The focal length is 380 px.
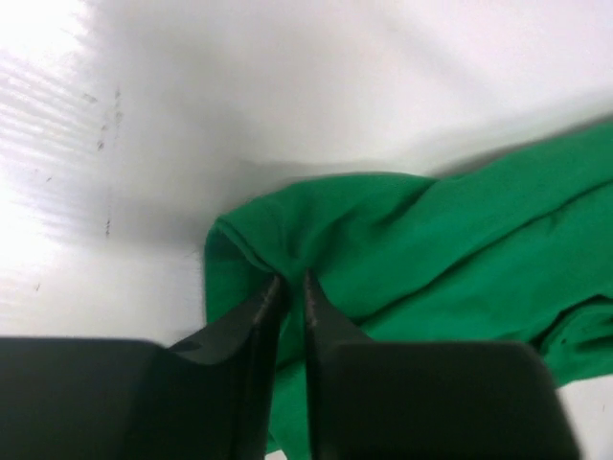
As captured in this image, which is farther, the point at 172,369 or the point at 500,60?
the point at 500,60

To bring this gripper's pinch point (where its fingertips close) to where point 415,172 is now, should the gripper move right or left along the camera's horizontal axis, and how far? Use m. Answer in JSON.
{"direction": "right", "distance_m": 0.055}

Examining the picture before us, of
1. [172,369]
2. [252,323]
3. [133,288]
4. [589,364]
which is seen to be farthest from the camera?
[589,364]

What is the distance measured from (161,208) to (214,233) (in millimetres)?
21

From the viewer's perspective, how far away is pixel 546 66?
17.1 centimetres

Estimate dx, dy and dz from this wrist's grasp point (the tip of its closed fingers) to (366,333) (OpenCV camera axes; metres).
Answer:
(0.034, 0.030, 0.029)

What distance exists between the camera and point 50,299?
0.14 m

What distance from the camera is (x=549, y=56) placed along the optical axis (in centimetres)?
16.9

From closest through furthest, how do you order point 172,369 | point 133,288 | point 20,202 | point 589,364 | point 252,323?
point 172,369 < point 252,323 < point 20,202 < point 133,288 < point 589,364

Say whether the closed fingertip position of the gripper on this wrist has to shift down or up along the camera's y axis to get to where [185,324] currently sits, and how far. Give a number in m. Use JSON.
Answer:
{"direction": "down", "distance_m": 0.022}

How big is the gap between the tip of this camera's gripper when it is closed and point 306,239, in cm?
1.6

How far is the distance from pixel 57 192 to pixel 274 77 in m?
0.08

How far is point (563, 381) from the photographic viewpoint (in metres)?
0.28

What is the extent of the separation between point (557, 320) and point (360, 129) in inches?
7.49

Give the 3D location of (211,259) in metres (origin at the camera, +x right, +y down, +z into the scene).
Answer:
(-0.038, 0.010, 0.149)

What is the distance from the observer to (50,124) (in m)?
0.11

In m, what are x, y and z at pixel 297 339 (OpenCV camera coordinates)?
(-0.004, 0.046, 0.164)

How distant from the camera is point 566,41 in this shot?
0.553 feet

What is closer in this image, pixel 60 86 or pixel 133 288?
pixel 60 86

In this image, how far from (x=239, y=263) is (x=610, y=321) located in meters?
0.26

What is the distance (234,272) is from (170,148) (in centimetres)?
5.4

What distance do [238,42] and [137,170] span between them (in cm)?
5.4

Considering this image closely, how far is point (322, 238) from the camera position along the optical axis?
0.510 feet

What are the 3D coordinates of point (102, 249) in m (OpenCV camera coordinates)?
(-0.074, 0.006, 0.135)

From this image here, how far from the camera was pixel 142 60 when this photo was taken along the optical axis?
0.12 m

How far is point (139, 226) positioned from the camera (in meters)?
0.14
